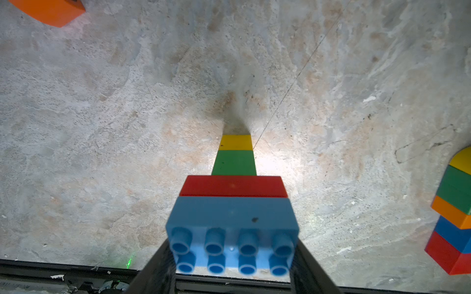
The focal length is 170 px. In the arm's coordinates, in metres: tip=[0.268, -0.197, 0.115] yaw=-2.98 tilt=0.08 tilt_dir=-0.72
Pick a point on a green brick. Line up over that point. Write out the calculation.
Green brick: pixel (234, 162)
Where the gripper would land: (232, 243)
Gap right in the picture ≈ -0.001 m
Gap up in the picture ≈ 0.021 m
Picture right, in the arm's axes = (cos(yaw), sin(yaw)) = (cos(-2.98), sin(-2.98)) = (-0.987, -0.161)
Picture up, in the arm's axes = (-sin(yaw), cos(yaw)) = (0.161, -0.987)
Move = gap right · picture right + gap up · picture up = -0.001 · (-0.987, -0.161) + 0.021 · (0.161, -0.987) = (0.004, -0.021) m
Goal = tip + move = (0.268, -0.197) + (0.004, -0.021) = (0.272, -0.218) m
Distance to move = √(0.004² + (-0.021)²) = 0.021 m
Already lined up (within 0.02 m)? 0.021 ≥ 0.02, so no
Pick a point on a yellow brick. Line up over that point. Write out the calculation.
Yellow brick: pixel (233, 142)
Where the gripper would land: (232, 243)
Gap right in the picture ≈ -0.003 m
Gap up in the picture ≈ 0.025 m
Picture right, in the arm's axes = (cos(yaw), sin(yaw)) = (cos(-2.98), sin(-2.98)) = (-0.987, -0.161)
Picture up, in the arm's axes = (-sin(yaw), cos(yaw)) = (0.161, -0.987)
Move = gap right · picture right + gap up · picture up = -0.003 · (-0.987, -0.161) + 0.025 · (0.161, -0.987) = (0.007, -0.024) m
Goal = tip + move = (0.268, -0.197) + (0.007, -0.024) = (0.275, -0.221) m
Distance to move = √(0.007² + (-0.024)²) = 0.025 m
Already lined up (within 0.02 m)? 0.025 ≥ 0.02, so no
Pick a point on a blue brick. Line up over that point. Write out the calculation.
Blue brick: pixel (238, 227)
Where the gripper would land: (232, 243)
Gap right in the picture ≈ 0.004 m
Gap up in the picture ≈ 0.024 m
Picture right, in the arm's axes = (cos(yaw), sin(yaw)) = (cos(-2.98), sin(-2.98)) = (-0.987, -0.161)
Picture up, in the arm's axes = (-sin(yaw), cos(yaw)) = (0.161, -0.987)
Move = gap right · picture right + gap up · picture up = 0.004 · (-0.987, -0.161) + 0.024 · (0.161, -0.987) = (0.000, -0.024) m
Goal = tip + move = (0.268, -0.197) + (0.000, -0.024) = (0.268, -0.221) m
Distance to move = √(0.000² + (-0.024)²) = 0.024 m
Already lined up (within 0.02 m)? 0.024 ≥ 0.02, so no
